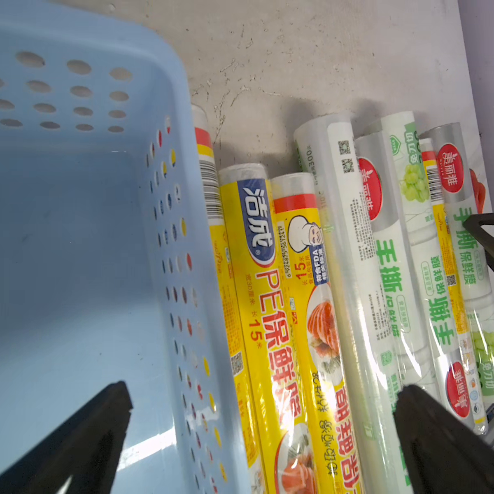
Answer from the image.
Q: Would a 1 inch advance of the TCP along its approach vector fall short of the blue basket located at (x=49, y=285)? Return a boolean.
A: true
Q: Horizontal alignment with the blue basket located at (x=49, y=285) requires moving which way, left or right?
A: left
